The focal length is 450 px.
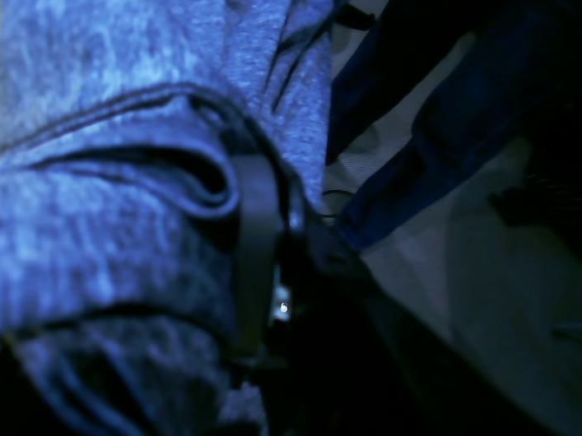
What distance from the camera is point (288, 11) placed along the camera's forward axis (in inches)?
9.64

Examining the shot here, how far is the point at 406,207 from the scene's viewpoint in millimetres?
1037

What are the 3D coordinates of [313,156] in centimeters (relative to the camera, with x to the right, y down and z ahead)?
(1.0, -3.0, 22.6)

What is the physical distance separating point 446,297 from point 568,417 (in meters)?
0.53

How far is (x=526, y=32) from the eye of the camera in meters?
0.65

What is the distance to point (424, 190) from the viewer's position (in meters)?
0.97

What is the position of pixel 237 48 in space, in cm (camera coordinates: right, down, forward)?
(-2.7, -8.3, 21.9)

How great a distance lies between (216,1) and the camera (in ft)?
0.71

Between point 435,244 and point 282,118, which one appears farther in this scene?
point 435,244

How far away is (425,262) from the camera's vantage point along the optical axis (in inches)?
54.94

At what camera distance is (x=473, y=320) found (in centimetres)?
140.3

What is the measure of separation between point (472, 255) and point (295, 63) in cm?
139.6

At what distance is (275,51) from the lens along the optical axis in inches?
8.97

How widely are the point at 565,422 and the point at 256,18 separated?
162.4 centimetres

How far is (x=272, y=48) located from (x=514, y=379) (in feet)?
4.79

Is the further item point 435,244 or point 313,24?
point 435,244
